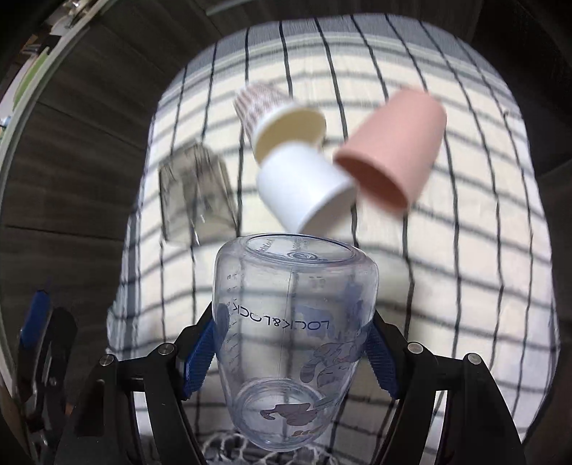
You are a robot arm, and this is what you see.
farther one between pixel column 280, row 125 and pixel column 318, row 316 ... Pixel column 280, row 125.
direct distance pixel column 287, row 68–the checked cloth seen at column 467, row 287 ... 337 mm.
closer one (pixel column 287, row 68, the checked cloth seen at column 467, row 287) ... The checked cloth seen at column 467, row 287.
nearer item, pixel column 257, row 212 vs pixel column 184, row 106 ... Pixel column 257, row 212.
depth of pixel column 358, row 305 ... 71 mm.
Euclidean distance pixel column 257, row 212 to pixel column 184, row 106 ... 238 mm.
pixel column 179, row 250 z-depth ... 250 mm.
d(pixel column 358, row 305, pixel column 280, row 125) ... 148 mm.
